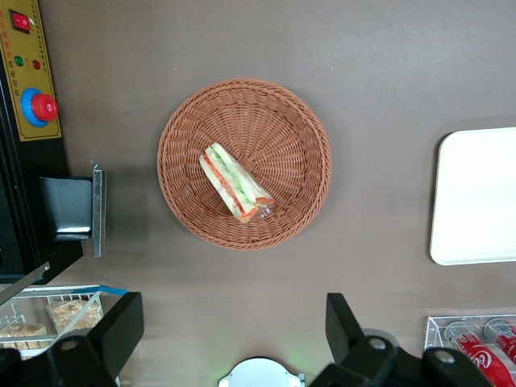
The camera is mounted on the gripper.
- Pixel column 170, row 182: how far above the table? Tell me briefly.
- Measured up from the table, pixel column 170, row 182 is at 4.8 centimeters.
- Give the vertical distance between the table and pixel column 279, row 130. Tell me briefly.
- Measured up from the table, pixel column 279, row 130 is at 1.7 centimeters.
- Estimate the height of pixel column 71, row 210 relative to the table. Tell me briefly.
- Pixel column 71, row 210 is 6.9 centimeters above the table.
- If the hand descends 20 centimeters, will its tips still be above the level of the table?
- Yep.
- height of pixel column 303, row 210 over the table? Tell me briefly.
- Measured up from the table, pixel column 303, row 210 is at 4.3 centimeters.
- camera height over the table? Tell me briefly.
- The lens's height over the table is 57.5 centimeters.
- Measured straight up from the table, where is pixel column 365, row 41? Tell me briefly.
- Measured up from the table, pixel column 365, row 41 is at 0.0 centimeters.
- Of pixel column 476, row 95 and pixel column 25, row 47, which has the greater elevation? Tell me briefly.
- Of pixel column 476, row 95 and pixel column 25, row 47, pixel column 25, row 47 is higher.
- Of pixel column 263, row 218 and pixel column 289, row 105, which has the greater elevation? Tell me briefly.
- The one that's higher is pixel column 289, row 105.
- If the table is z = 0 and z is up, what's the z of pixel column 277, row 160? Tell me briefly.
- Pixel column 277, row 160 is 1.8 centimeters above the table.
